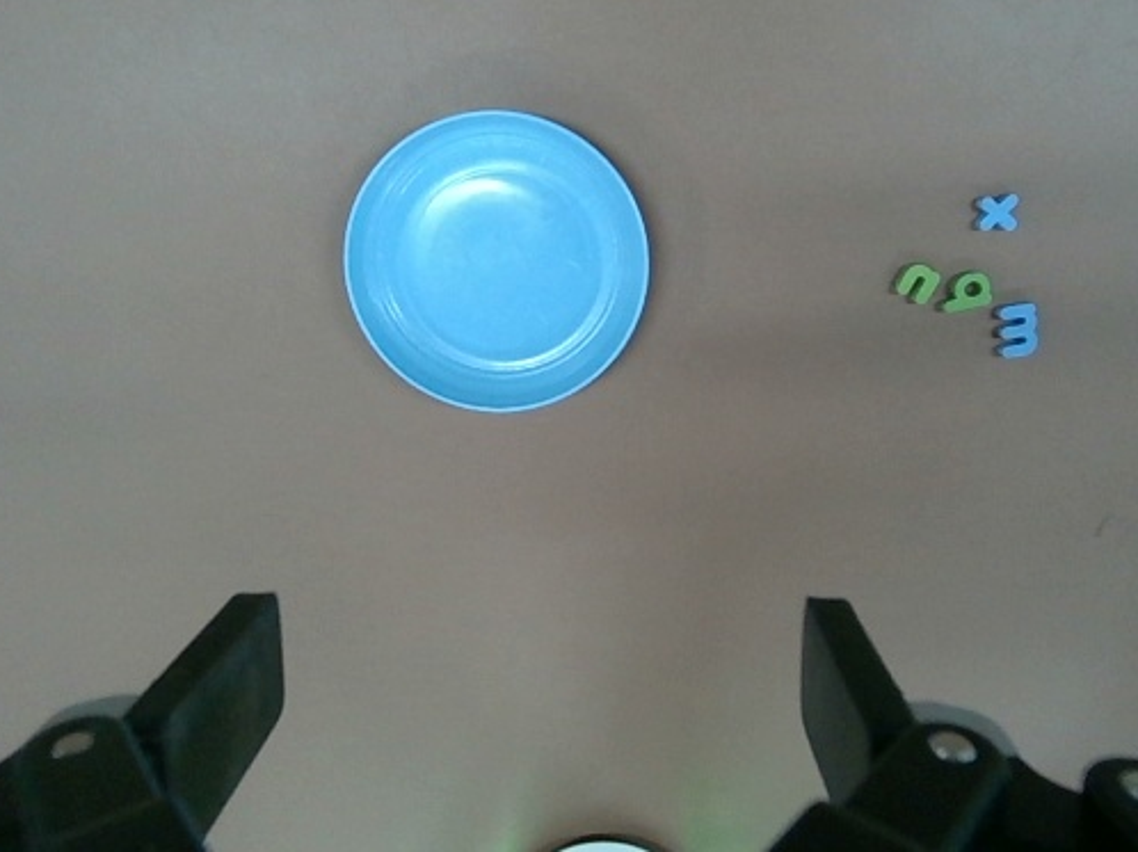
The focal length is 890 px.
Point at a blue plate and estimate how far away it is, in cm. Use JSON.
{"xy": [494, 234], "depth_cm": 59.6}
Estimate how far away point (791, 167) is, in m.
0.589
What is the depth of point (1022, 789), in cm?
10.2
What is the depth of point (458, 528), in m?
0.646
